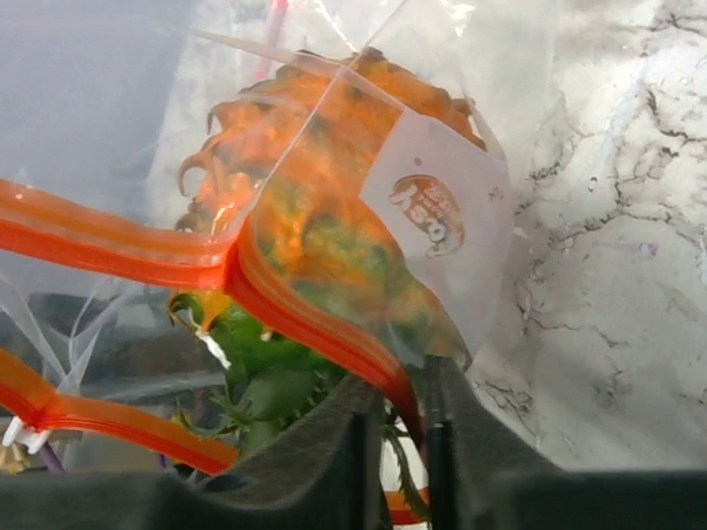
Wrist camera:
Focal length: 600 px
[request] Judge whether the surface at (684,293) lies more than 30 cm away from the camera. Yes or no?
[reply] no
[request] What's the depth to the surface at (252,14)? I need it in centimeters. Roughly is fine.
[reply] 50 cm
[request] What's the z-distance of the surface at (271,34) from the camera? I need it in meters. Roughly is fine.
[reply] 0.47 m
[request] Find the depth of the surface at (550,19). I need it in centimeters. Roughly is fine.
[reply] 25 cm
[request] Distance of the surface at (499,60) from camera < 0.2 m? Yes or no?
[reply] no
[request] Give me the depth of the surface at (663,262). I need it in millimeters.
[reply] 198 mm
